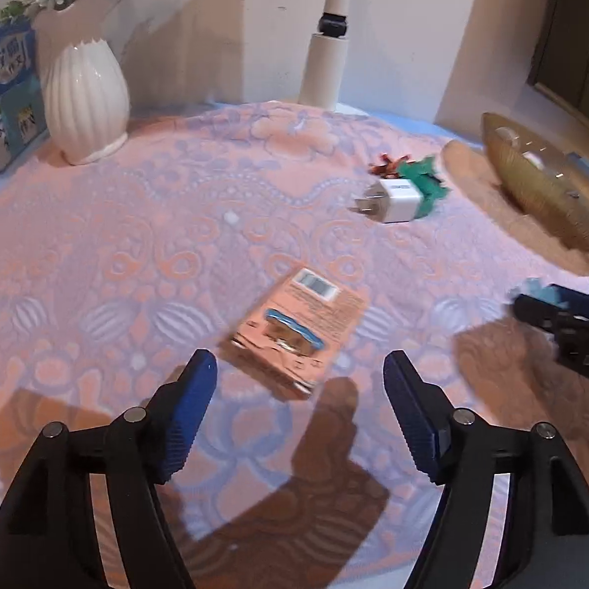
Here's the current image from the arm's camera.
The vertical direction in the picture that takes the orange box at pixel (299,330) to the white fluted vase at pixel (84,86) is up.
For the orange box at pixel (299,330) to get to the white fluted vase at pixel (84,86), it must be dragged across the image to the left.
